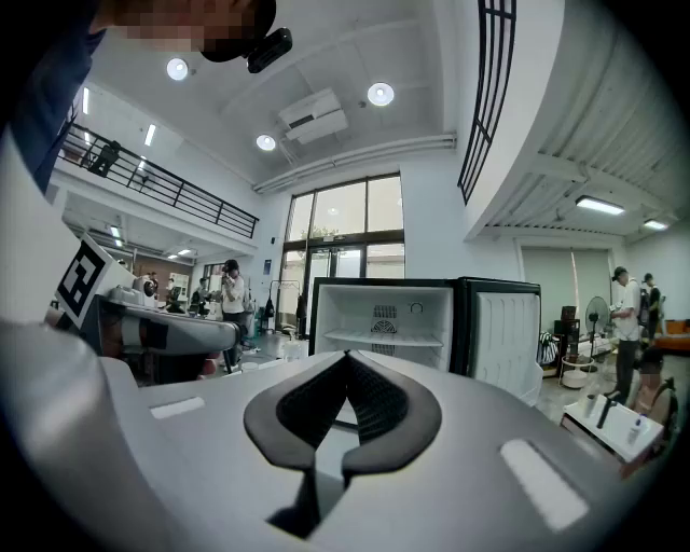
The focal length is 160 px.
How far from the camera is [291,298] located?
4.314m

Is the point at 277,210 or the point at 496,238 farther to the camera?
the point at 277,210

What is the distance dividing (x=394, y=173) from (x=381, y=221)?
1.500 m

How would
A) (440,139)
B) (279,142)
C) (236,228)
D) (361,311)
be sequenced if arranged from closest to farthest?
(361,311) < (440,139) < (279,142) < (236,228)

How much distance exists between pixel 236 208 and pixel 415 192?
4.794 m

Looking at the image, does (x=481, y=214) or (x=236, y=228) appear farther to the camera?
(x=236, y=228)

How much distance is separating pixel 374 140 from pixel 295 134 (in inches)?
76.75

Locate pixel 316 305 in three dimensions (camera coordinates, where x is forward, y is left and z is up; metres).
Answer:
(0.483, 0.094, -0.100)

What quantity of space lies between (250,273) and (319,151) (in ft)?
13.680

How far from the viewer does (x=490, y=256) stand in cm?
245.2

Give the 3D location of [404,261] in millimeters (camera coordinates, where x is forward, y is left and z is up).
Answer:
(3200, -1166, 230)

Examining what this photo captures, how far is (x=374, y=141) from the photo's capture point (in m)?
3.400

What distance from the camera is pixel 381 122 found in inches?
120.40

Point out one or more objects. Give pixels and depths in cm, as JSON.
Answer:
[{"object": "fridge", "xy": [388, 323], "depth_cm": 60.3}]

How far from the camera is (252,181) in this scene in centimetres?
424.3

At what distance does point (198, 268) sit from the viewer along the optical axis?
16.384 ft

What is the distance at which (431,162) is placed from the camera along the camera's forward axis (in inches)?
125.28

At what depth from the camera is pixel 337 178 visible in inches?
166.76
